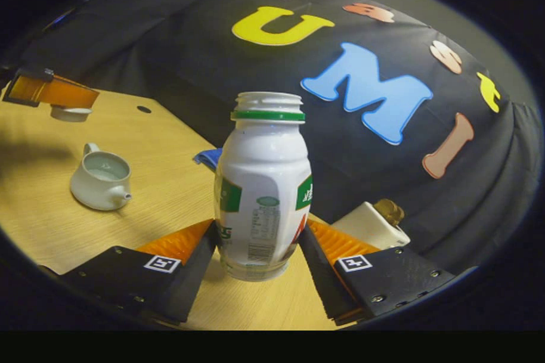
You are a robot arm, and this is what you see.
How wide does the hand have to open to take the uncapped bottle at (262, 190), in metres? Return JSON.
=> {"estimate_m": 0.056}
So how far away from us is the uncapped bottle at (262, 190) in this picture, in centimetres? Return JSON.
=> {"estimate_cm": 9.8}
